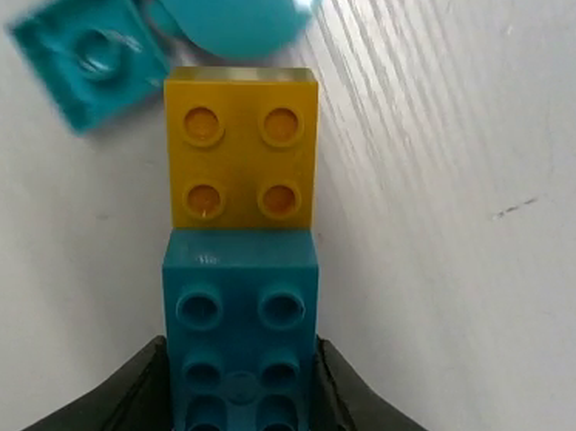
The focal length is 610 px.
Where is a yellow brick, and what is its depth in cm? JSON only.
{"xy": [240, 122], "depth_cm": 12.4}
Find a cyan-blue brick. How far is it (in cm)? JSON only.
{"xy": [240, 288], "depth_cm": 12.3}
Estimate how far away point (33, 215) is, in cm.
19.3
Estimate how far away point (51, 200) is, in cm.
19.1
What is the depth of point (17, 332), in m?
0.207
